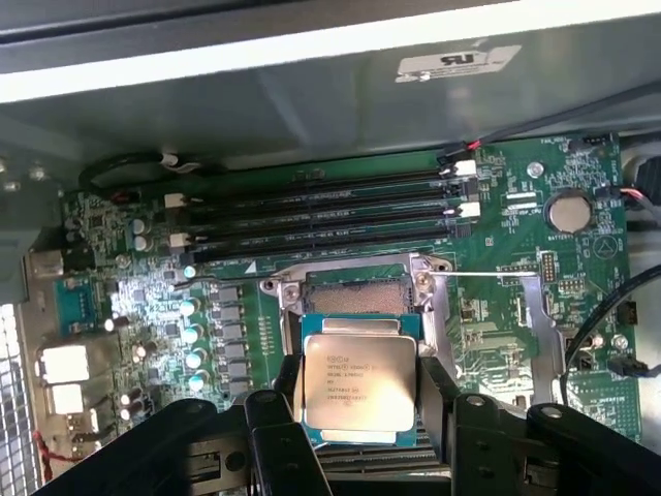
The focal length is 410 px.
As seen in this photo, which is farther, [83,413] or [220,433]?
[83,413]

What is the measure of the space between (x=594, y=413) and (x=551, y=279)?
0.253 feet

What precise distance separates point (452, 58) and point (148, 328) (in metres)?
0.209

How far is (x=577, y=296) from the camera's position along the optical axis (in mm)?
215

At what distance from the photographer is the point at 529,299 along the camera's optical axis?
0.162 meters

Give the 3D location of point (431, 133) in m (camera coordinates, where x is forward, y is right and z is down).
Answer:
(0.192, 0.048, -0.056)

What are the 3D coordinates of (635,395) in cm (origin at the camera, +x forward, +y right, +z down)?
(21.6, 16.4, 7.6)

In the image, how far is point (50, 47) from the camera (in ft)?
0.232

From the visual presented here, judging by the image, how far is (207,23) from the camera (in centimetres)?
6.8

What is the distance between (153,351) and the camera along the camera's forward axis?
231 millimetres

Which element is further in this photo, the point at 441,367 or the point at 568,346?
the point at 568,346

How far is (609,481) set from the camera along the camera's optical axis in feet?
0.260

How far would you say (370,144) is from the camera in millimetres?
201

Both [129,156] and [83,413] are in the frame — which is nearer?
[129,156]

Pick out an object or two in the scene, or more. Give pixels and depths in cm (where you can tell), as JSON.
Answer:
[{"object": "cpu", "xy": [358, 381], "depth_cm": 14.0}, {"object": "green motherboard", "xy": [516, 300]}, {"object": "open socket", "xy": [356, 298], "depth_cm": 21.6}]

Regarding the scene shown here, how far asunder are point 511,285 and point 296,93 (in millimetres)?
158

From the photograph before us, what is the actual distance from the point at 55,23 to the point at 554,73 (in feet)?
0.426

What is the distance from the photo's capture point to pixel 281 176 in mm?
223
